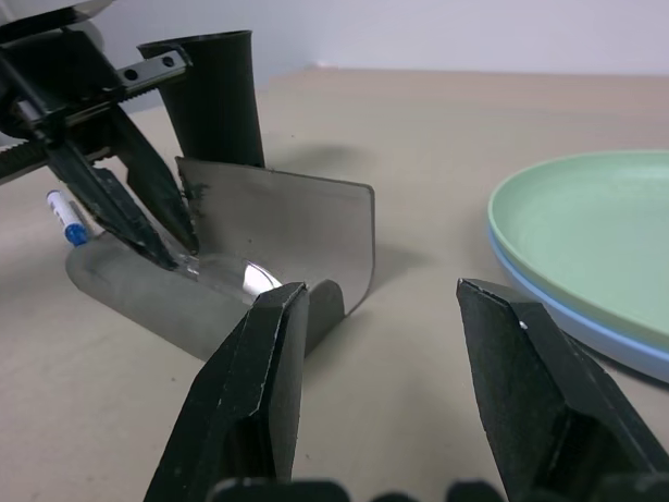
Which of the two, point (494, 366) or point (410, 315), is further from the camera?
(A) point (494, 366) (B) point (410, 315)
B
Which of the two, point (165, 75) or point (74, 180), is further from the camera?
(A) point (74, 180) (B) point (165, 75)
B
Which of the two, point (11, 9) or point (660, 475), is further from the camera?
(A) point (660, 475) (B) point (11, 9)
B
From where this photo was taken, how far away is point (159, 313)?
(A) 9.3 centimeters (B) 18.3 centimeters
B
